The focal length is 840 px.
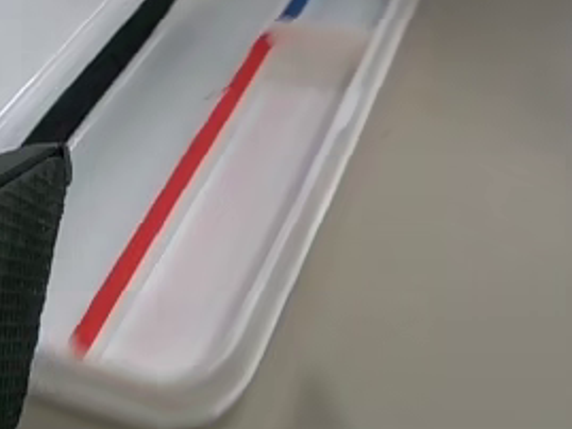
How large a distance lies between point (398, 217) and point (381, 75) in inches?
2.55

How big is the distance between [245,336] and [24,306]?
118 millimetres

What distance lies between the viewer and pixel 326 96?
27.3cm

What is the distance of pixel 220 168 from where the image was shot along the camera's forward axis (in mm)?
252

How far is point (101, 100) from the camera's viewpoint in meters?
0.28

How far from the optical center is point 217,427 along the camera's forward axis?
0.20 m

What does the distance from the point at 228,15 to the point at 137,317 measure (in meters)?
0.14

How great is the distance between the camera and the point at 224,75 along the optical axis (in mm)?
284

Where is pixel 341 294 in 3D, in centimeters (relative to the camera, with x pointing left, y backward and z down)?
(-1.4, -21.9, 2.0)

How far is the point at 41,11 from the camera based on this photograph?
25.7cm

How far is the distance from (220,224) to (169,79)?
7.2 centimetres

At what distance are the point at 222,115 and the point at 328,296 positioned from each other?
80 mm

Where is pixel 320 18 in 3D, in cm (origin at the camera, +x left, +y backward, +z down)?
(-1.2, -30.6, -7.3)

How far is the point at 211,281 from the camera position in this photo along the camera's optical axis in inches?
8.72

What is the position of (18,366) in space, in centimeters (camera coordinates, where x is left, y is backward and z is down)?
(2.7, -8.7, 1.5)

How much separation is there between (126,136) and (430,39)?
0.364ft

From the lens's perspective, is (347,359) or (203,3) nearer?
(347,359)

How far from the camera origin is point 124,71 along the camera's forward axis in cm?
28.9

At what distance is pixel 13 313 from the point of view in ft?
0.28
